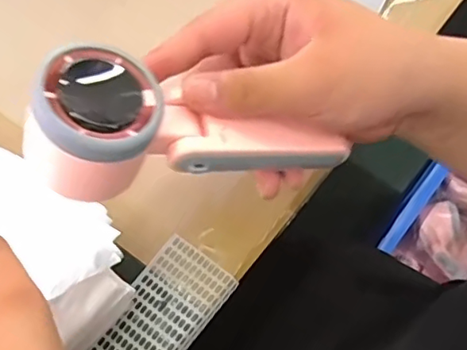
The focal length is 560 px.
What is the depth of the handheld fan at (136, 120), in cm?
28.4
